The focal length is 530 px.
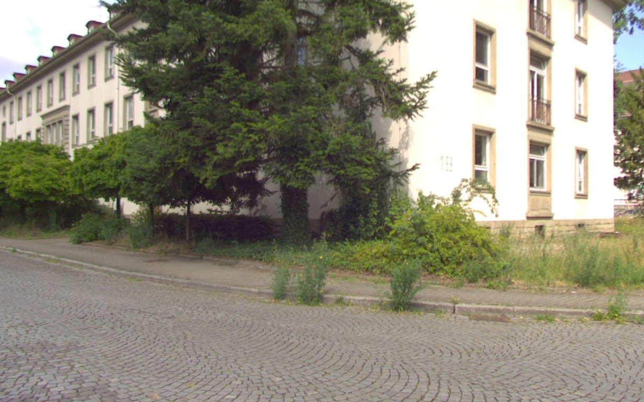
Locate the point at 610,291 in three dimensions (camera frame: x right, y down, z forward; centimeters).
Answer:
(521, 158, 943)

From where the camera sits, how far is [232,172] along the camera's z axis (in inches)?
472

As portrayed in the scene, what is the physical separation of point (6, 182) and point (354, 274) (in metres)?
23.8

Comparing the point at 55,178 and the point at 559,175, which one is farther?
the point at 55,178

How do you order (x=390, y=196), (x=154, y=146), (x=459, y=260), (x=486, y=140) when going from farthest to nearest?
1. (x=486, y=140)
2. (x=390, y=196)
3. (x=154, y=146)
4. (x=459, y=260)

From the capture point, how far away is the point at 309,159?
11.7 m

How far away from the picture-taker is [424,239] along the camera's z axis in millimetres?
11096

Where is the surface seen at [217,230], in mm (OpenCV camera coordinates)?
(-4002, 1091, 20357)

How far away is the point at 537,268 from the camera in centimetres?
1043

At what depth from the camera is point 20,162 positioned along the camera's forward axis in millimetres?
28664

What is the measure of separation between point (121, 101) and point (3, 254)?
13134 mm

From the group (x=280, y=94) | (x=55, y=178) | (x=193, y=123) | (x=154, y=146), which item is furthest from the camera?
(x=55, y=178)

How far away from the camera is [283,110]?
12.2 metres

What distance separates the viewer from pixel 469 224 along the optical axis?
11.3 meters

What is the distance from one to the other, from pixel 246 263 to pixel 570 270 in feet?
24.4

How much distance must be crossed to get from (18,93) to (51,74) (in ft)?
31.9

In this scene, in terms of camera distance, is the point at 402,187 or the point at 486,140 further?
the point at 486,140

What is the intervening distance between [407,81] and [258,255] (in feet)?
18.2

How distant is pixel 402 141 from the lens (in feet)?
50.4

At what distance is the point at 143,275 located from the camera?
1253 centimetres

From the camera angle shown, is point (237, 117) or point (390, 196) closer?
point (237, 117)

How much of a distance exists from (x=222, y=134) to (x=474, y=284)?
618cm

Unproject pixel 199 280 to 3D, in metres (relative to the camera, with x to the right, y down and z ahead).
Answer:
(-2.63, 1.67, 11.40)
